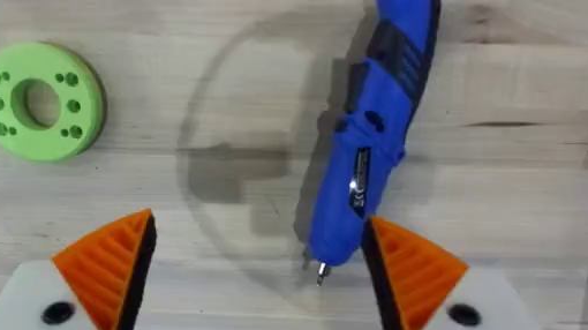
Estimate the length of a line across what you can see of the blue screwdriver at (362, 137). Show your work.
True size: about 5.1 cm
Opposite edges: (335, 131), (404, 148)
Apparent size = sqrt((404 - 335)^2 + (148 - 131)^2) = 71 px
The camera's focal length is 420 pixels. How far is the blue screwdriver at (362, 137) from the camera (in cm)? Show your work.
Depth = focal length * true size / apparent size = 420 * 5.1 / 71 = 30.2 cm
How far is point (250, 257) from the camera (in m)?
0.366
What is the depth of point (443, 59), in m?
0.316
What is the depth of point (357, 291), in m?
0.372
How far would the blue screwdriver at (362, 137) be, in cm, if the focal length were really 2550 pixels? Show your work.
Depth = focal length * true size / apparent size = 2550 * 5.1 / 71 = 183.2 cm
